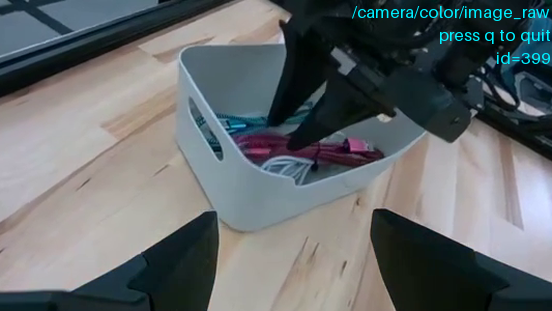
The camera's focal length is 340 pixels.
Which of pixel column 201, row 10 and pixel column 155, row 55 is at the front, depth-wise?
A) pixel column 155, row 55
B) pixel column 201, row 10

A

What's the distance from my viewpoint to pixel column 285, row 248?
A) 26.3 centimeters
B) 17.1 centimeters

A

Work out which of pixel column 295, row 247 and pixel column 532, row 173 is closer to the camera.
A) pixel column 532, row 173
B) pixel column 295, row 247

B

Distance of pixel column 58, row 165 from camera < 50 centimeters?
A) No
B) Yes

B

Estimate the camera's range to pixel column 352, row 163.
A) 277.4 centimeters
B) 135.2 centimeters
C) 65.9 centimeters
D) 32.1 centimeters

D

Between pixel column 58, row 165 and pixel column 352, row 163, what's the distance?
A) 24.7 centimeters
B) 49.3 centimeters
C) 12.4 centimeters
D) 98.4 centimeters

A

